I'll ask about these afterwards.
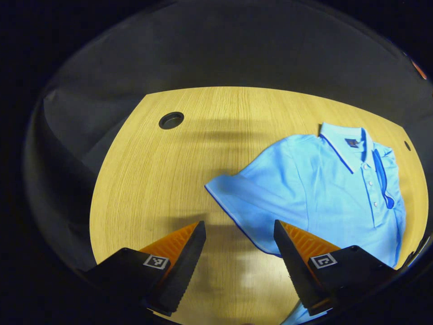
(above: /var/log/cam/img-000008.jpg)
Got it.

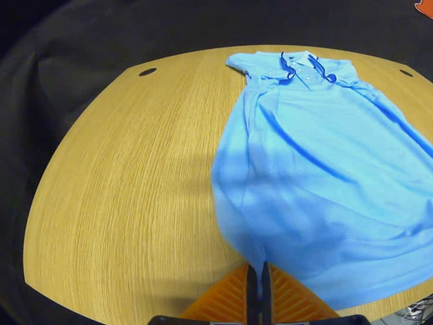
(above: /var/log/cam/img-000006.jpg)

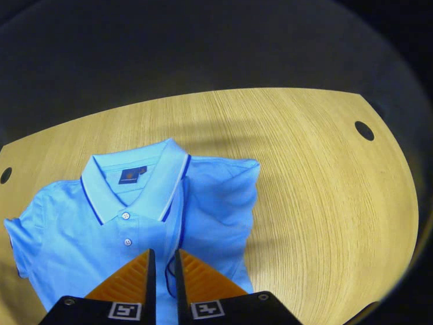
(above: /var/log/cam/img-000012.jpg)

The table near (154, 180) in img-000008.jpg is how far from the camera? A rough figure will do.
approximately 21 centimetres
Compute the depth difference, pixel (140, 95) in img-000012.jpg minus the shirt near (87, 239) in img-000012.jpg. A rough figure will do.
approximately 12 centimetres
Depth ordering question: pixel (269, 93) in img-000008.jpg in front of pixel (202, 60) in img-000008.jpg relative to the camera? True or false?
false
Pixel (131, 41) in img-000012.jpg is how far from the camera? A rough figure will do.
approximately 18 centimetres
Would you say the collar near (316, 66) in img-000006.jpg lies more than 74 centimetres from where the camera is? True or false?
false
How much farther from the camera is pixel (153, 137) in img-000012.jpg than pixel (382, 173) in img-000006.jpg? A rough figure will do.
10 centimetres
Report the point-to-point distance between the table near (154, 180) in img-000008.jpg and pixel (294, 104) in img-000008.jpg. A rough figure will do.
approximately 34 centimetres
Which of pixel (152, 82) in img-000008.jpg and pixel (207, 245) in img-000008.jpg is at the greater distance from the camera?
pixel (152, 82) in img-000008.jpg
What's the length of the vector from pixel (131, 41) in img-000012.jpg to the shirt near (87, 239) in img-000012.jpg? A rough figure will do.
approximately 31 centimetres
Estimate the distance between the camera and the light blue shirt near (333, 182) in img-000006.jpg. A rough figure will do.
approximately 18 centimetres
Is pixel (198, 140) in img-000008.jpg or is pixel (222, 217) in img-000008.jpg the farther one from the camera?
pixel (198, 140) in img-000008.jpg
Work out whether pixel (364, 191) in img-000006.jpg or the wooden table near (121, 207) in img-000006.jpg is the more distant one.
the wooden table near (121, 207) in img-000006.jpg
